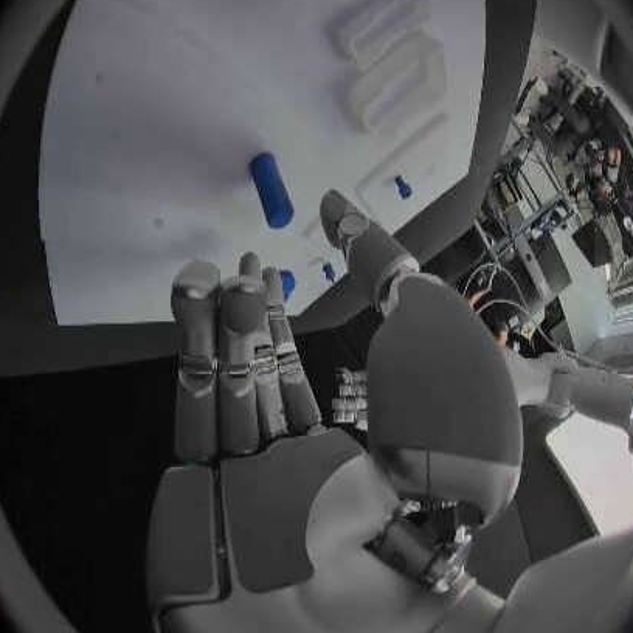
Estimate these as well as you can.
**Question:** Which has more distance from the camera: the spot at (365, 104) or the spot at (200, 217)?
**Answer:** The spot at (200, 217)

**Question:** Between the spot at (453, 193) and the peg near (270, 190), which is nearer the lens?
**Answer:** The peg near (270, 190)

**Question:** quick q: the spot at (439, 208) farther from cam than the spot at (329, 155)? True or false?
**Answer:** True

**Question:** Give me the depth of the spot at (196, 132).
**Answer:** 88 millimetres

